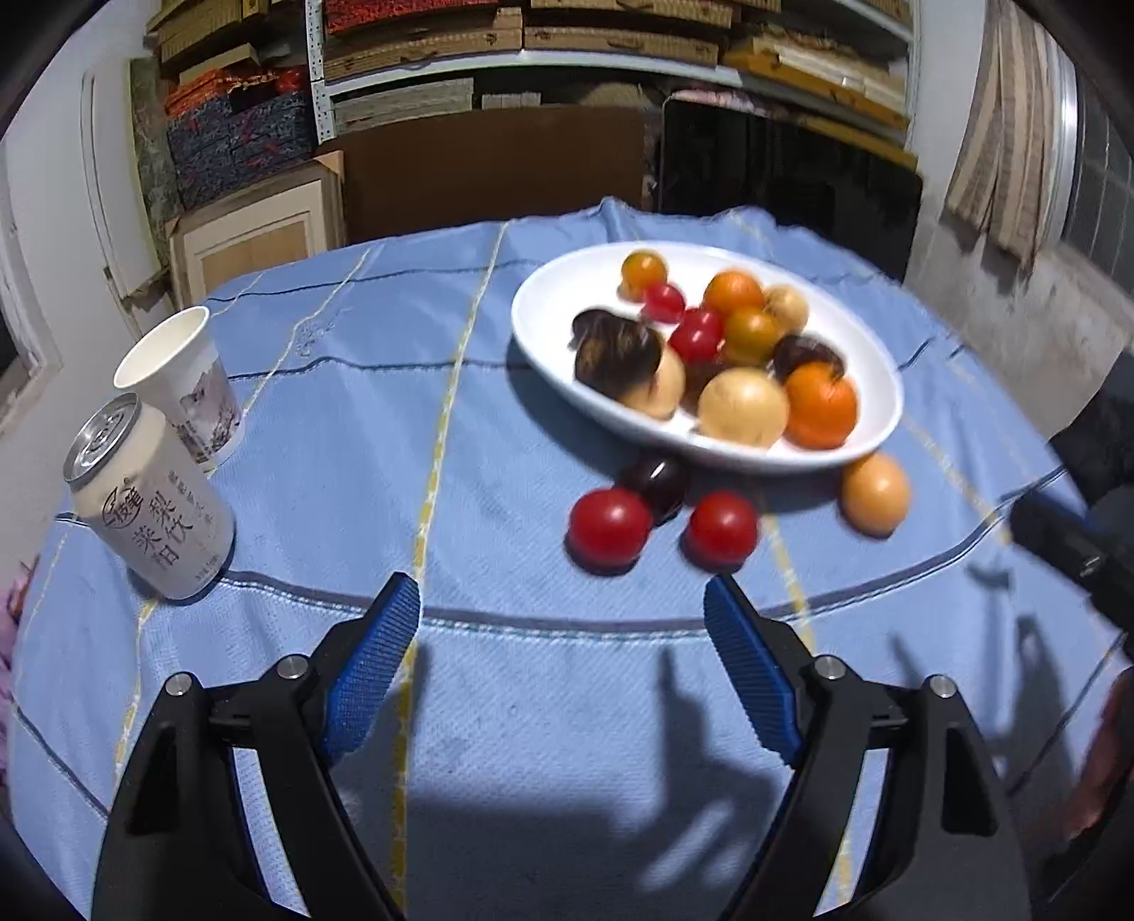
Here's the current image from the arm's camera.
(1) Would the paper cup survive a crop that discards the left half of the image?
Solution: no
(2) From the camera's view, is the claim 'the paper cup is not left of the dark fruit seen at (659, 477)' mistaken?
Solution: yes
